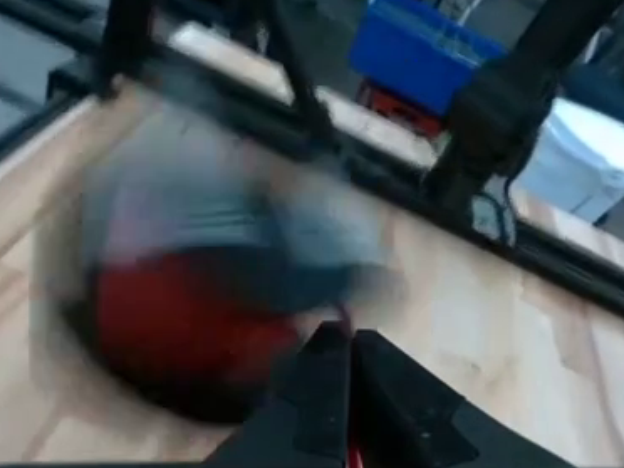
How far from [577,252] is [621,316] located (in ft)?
0.270

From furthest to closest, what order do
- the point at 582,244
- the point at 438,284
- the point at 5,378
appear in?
1. the point at 582,244
2. the point at 438,284
3. the point at 5,378

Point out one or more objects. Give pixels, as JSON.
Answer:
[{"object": "thin red wire", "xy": [351, 465]}]

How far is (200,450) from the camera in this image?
0.297m

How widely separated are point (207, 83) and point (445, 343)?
1.147ft

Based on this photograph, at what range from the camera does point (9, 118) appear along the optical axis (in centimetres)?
154.5

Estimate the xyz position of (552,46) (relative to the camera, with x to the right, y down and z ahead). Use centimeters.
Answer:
(20.6, -16.0, 47.4)

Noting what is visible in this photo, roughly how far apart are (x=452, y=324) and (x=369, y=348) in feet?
1.302

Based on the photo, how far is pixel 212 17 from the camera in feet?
7.652

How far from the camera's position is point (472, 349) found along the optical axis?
45.5 centimetres

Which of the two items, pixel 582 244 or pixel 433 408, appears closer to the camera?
pixel 433 408

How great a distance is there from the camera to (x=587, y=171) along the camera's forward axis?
1.554 metres

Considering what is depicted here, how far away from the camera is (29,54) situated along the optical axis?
181.1cm

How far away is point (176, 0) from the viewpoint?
2.363 meters

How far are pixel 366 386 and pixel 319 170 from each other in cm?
48.3

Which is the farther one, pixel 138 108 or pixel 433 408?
pixel 138 108

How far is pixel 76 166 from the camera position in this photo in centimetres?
42.1

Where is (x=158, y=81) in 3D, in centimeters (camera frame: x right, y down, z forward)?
(-15.3, -15.1, 54.1)
